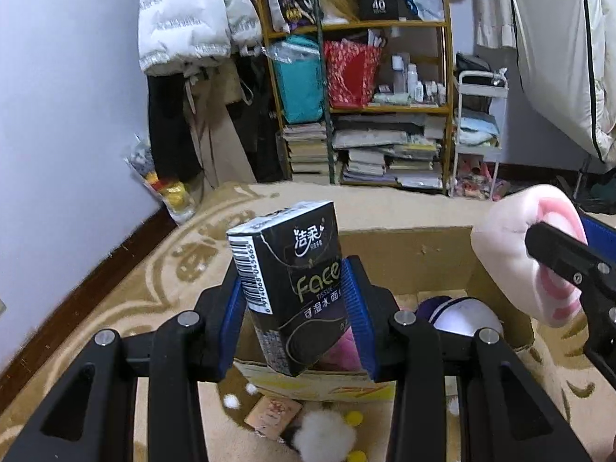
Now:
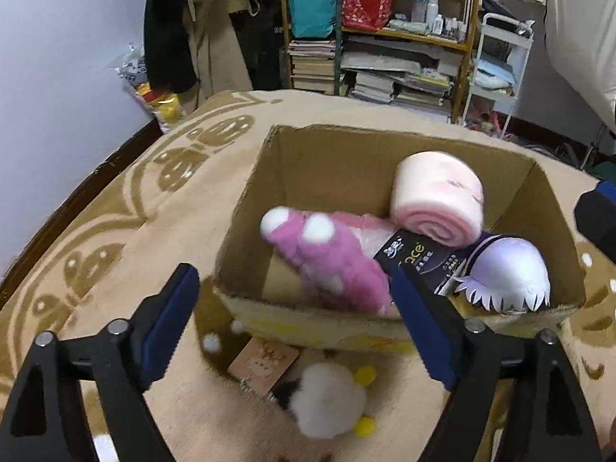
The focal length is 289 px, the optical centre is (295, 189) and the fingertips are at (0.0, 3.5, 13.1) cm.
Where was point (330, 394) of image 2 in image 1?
[324, 431]
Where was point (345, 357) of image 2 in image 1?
[338, 407]
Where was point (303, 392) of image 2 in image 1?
[303, 430]
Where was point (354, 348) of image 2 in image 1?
[343, 399]
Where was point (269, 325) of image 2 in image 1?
[274, 384]
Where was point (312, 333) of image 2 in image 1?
[308, 388]
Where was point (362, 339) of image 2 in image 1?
[348, 390]
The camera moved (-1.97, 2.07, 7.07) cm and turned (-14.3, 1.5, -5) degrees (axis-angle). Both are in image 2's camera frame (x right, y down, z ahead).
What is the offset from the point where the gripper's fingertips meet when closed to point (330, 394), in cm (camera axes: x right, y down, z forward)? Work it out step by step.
Same point in image 1: (324, 431)
Lens distortion: too large to triangulate
Depth ~ 15.3 cm
Right of the camera ~ 2.3 cm
Down from the camera ~ 13.3 cm
Offset = (right, down, depth) - fingertips = (2.3, 13.3, 15.3) - (0.0, 3.5, 13.1) = (2.3, 9.8, 2.2) cm
Would closing now pinch that exact spot? no
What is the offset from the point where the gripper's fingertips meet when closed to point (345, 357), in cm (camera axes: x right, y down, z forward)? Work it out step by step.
Same point in image 1: (338, 407)
Lens distortion: too large to triangulate
Depth ~ 20.4 cm
Right of the camera ~ 4.0 cm
Down from the camera ~ 13.7 cm
Offset = (right, down, depth) - fingertips = (4.0, 13.7, 20.4) - (0.0, 3.5, 13.1) = (4.0, 10.2, 7.3) cm
Would closing now pinch that exact spot? no
